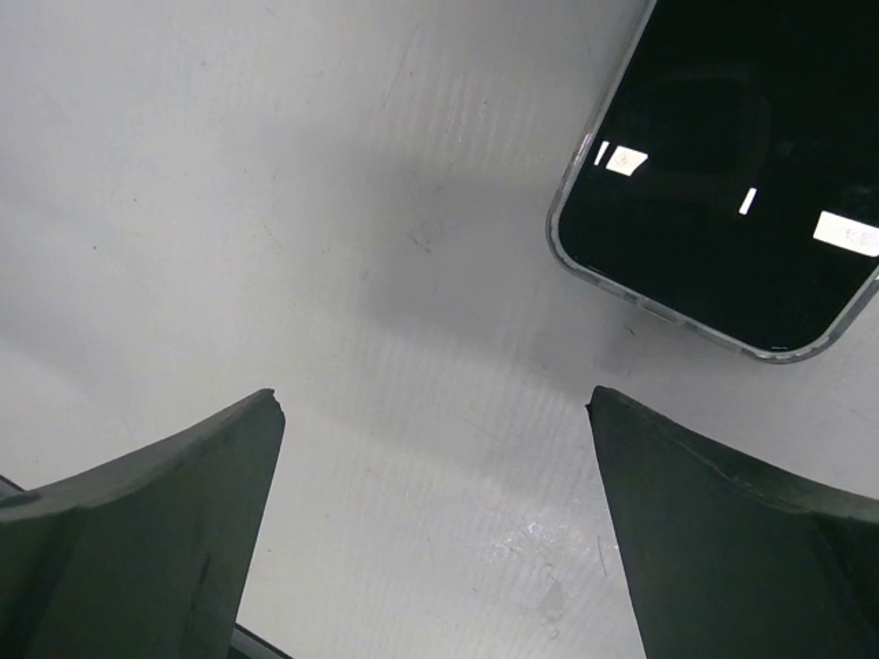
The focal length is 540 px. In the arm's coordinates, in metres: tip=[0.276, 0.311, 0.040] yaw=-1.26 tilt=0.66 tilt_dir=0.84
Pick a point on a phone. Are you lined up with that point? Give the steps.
Phone: at (716, 202)
Where the gripper would land if lowered straight down: (469, 364)
Offset right in the picture ~ 0.065 m
Offset up in the picture ~ 0.054 m
Picture right, in the arm's axes = (cos(yaw), sin(yaw)) = (cos(-1.26), sin(-1.26)) = (0.306, -0.952)
Picture up, in the arm's axes = (-sin(yaw), cos(yaw)) = (0.952, 0.306)
Move = offset right * picture right + offset up * picture up = 0.065 * (0.306, -0.952) + 0.054 * (0.952, 0.306) = (0.071, -0.045) m
Target = tip + move = (0.276, 0.311) + (0.071, -0.045) = (0.347, 0.266) m
Length of the move = sqrt(0.071**2 + (-0.045)**2) = 0.084 m
Lined up (within 0.02 m)? 0.084 >= 0.02, so no
